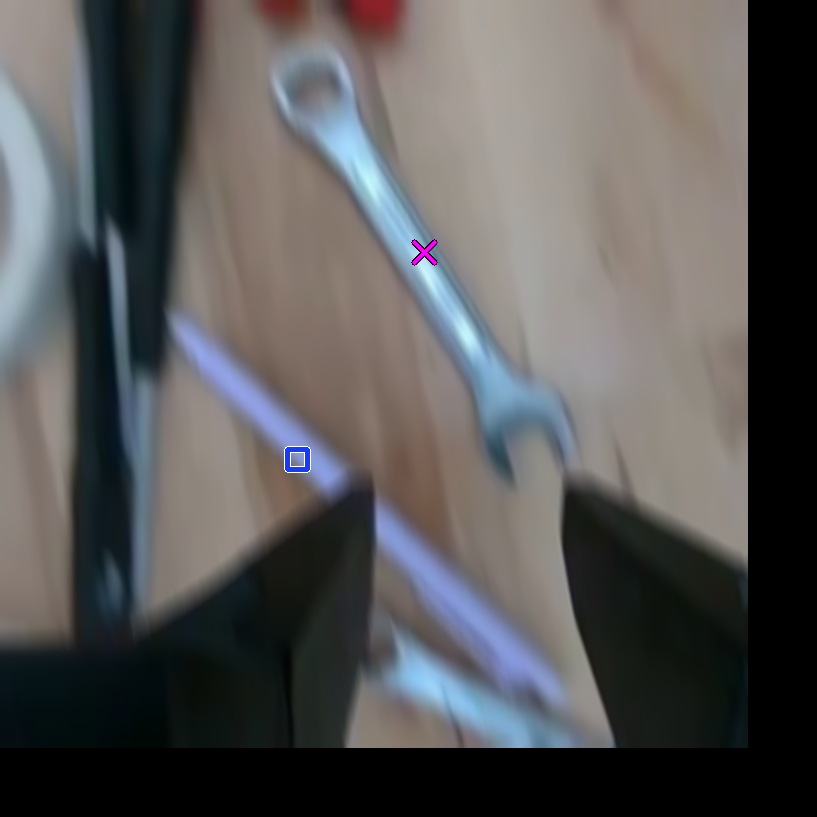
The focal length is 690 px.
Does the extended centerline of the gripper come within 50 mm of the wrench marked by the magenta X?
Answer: Yes
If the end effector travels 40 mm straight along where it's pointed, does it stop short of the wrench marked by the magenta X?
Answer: Yes
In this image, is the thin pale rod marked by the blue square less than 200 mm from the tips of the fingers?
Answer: Yes
